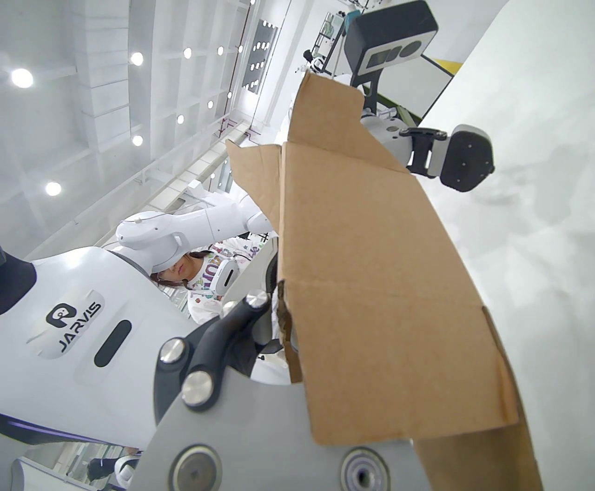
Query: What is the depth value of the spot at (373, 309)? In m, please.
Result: ~0.062 m
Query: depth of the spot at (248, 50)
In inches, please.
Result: ~229.1 in
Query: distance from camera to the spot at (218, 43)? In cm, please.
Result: ~511.3 cm
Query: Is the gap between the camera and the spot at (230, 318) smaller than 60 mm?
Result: no
